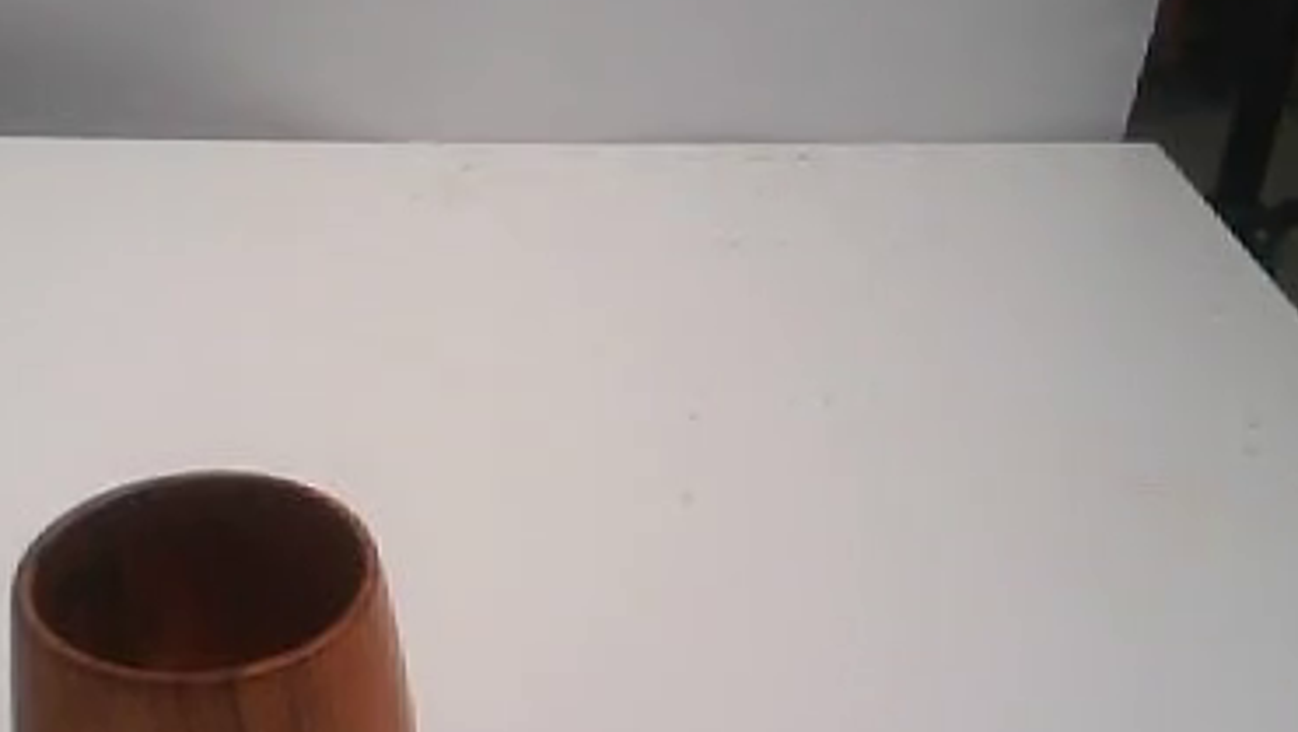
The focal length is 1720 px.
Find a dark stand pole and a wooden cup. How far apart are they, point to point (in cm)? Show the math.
Dark stand pole: pixel (1268, 64), depth ≈ 74.3 cm
Wooden cup: pixel (208, 684), depth ≈ 30.0 cm
Offset across the image ≈ 44.2 cm
Depth offset = 74.3 − 30.0 = 44.3 cm
Distance = √(offset across the image² + depth offset²) = √(44.2² + 44.3²) = 62.6 cm
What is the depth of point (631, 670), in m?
0.425
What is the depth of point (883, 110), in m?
0.716
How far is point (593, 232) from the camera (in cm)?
64.6
